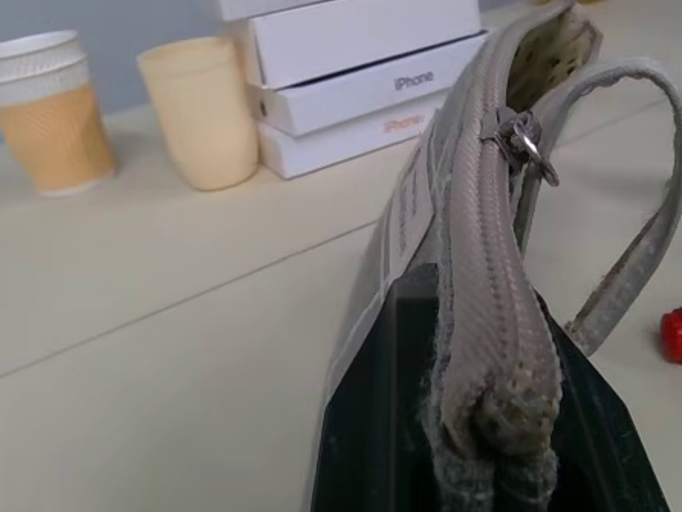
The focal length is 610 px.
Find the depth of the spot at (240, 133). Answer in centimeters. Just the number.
37.4

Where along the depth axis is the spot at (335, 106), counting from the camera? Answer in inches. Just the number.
14.5

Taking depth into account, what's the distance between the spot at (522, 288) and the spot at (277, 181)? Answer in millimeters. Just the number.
326

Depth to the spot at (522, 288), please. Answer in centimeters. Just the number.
6.5

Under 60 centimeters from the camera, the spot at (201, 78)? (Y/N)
Y

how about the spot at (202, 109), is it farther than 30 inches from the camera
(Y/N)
N

